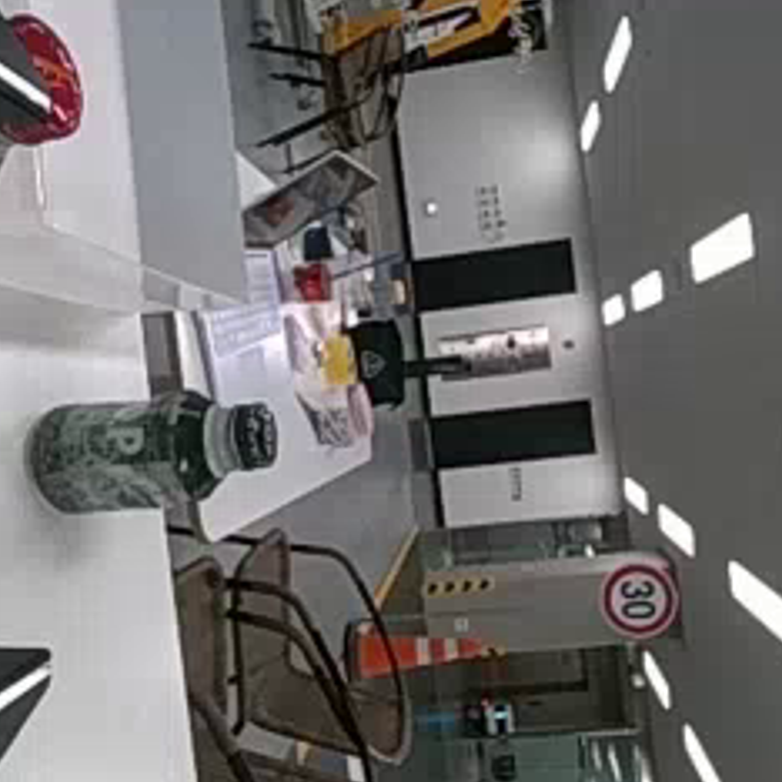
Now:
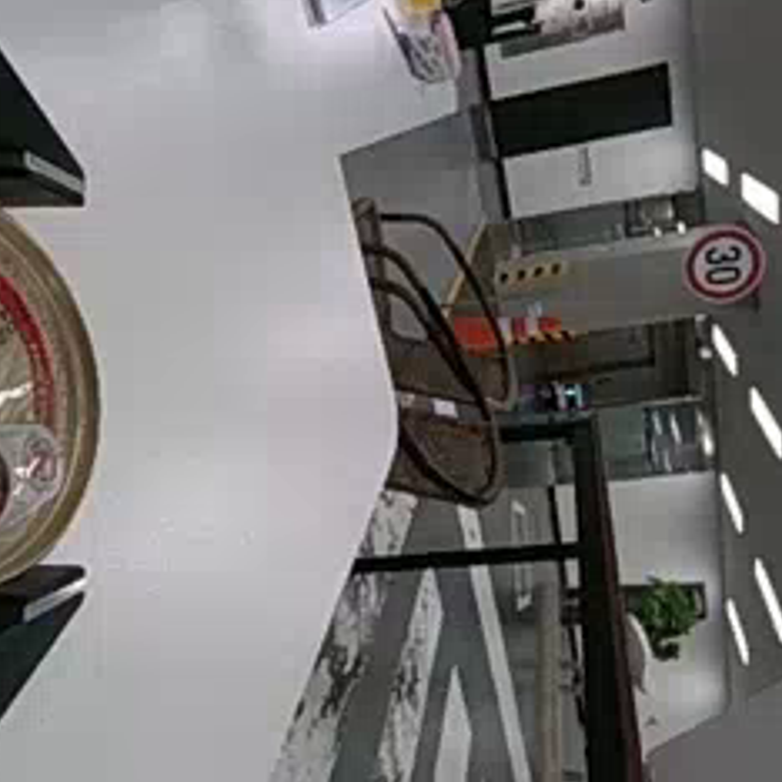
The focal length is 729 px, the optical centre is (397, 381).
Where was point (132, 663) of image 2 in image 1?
out of view
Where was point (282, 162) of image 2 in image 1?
[97, 646]
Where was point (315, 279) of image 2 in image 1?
[112, 742]
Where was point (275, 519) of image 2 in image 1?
out of view
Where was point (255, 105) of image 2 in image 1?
[77, 608]
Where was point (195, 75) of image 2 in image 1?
[17, 611]
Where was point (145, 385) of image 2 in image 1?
out of view
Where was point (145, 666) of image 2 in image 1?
out of view
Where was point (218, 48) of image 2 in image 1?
[49, 577]
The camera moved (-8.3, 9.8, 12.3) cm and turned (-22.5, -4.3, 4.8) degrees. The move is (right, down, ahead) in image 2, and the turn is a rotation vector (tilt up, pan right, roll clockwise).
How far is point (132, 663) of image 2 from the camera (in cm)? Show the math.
Same point in image 1: out of view, so can't triangulate
Depth by eye ≈ 20.1 cm
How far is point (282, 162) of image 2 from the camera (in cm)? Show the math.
Same point in image 1: (97, 646)
Lens distortion: small
Corrected for the turn = (97, 646) rotated by (22.5, 4.3, -4.8) degrees = (186, 366)
Parallax in y = 366 - 162 = 204 px
Pixels from centre = 366 - 381 = -15 px
Depth = (focal length · move down - pixels from centre · move ahead) / parallax = (729 · 9.8 - (-15) · 12.3) / 204 = (7144.2 - (-184.5)) / 204 = 7328.7 / 204 = 35.9 cm
